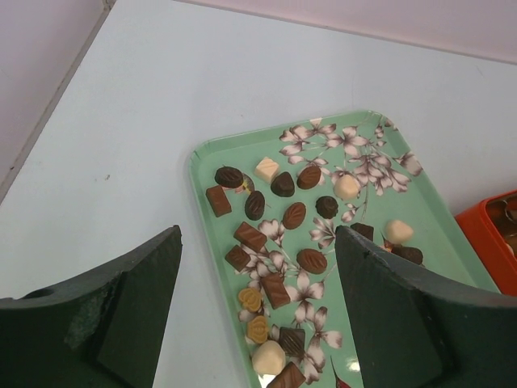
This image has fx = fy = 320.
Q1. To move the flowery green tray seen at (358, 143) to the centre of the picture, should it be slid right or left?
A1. left

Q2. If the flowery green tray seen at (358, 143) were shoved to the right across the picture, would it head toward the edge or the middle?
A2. the edge

